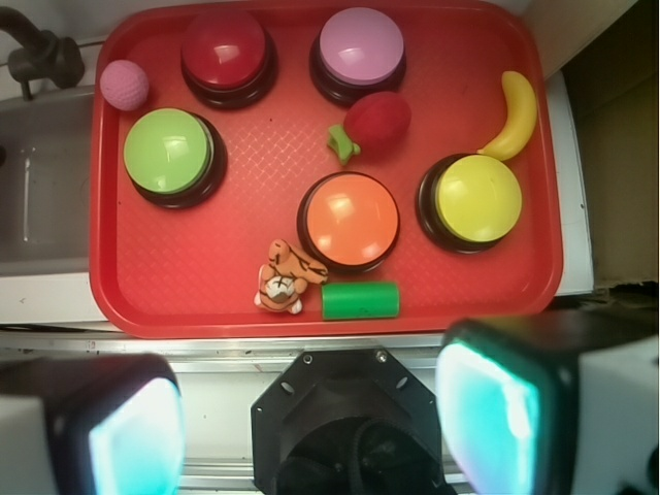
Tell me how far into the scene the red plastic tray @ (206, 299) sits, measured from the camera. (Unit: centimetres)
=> About 30 cm.
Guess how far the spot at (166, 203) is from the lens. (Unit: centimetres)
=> About 29 cm.
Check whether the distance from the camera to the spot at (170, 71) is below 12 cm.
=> No.
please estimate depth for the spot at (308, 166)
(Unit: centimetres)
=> About 31 cm.
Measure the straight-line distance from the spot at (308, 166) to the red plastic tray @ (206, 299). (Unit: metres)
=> About 0.15 m.
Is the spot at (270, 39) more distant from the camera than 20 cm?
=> Yes.
